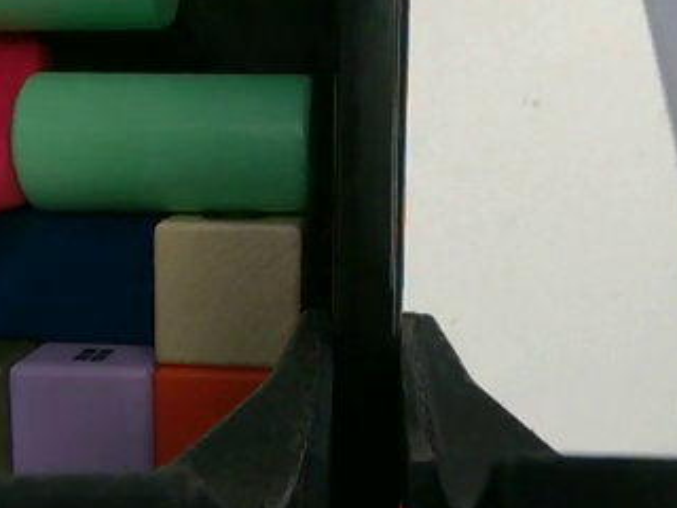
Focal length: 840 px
After turning the image a quarter turn counterclockwise, would the tan cube seen at (229, 274) sit below or above the dark blue block seen at (56, 278)?
above
If something is placed just right of the dark blue block seen at (56, 278) in the picture, is it on the side of the dark blue block seen at (56, 278) that faces the tan cube seen at (229, 274)?
yes
